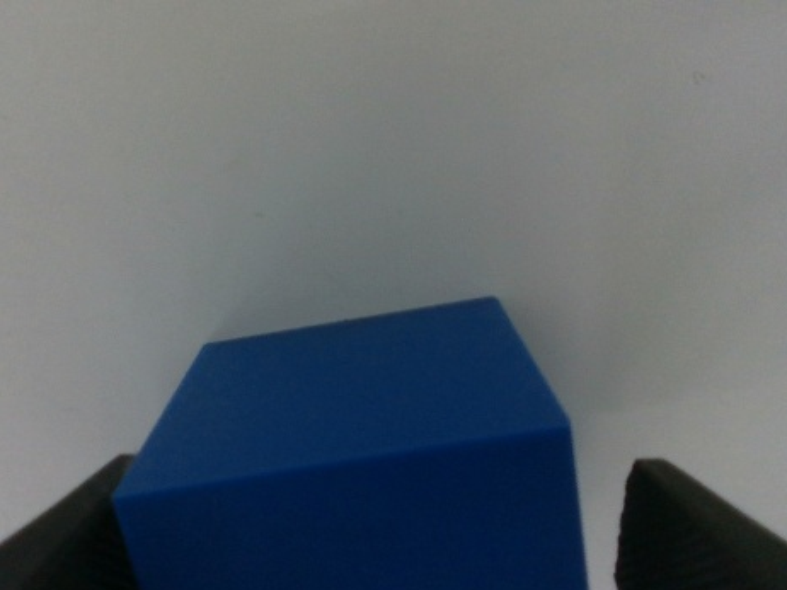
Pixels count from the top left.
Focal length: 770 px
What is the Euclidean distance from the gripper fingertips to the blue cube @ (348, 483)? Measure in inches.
Looks like 1.2 in.
